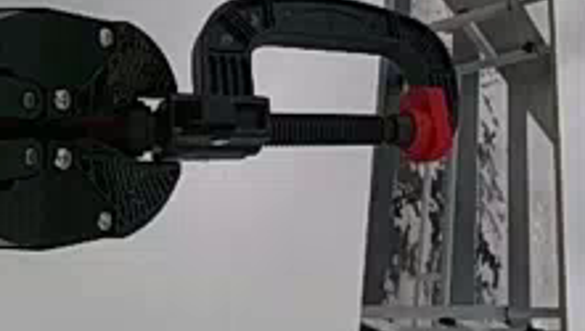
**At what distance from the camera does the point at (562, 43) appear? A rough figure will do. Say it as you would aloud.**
One hundred forty-two centimetres.

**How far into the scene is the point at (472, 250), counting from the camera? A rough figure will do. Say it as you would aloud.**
Two hundred fifty-six centimetres.

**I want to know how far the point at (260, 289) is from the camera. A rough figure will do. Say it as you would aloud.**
Forty-seven centimetres.

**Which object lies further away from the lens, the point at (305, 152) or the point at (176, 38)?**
The point at (305, 152).

